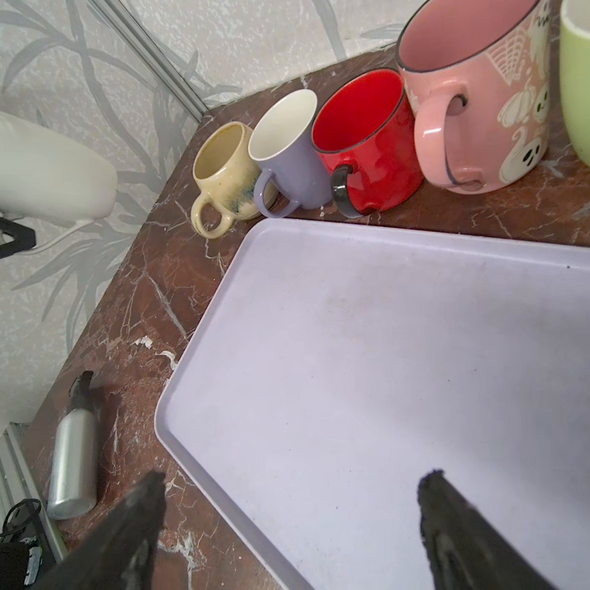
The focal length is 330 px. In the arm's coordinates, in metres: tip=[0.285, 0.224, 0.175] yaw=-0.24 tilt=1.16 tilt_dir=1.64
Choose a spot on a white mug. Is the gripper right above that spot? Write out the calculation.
White mug: pixel (47, 173)
Going straight down, the gripper lands at: (431, 513)
Gap right in the image ~ -0.216 m
Gap up in the image ~ 0.238 m
Image right, in the arm's axes = (cos(yaw), sin(yaw)) = (cos(-0.24), sin(-0.24)) = (0.971, -0.238)
Image up, in the arm's axes = (-sin(yaw), cos(yaw)) = (0.238, 0.971)
Move = gap right * image right + gap up * image up = -0.216 * (0.971, -0.238) + 0.238 * (0.238, 0.971) = (-0.153, 0.283) m
New position = tip + move = (0.285, 0.224) + (-0.153, 0.283) = (0.132, 0.507) m
Distance to move = sqrt((-0.153)**2 + 0.283**2) = 0.322 m
Lined up (within 0.02 m)? 0.322 >= 0.02, so no
